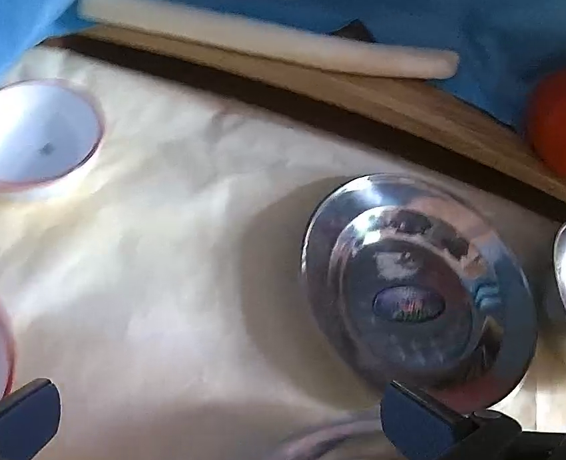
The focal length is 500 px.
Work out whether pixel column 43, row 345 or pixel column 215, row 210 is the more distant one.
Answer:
pixel column 215, row 210
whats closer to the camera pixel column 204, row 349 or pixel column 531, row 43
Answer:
pixel column 204, row 349
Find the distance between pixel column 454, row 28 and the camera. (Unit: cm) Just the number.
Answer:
31.1
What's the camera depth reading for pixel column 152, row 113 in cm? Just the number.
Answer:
31.9
